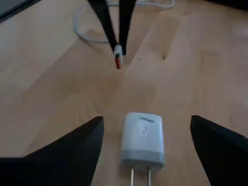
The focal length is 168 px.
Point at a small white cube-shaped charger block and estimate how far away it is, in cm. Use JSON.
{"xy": [142, 135], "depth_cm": 11.8}
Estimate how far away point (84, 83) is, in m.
0.186
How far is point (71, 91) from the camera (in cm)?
17.8
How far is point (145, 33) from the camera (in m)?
0.260
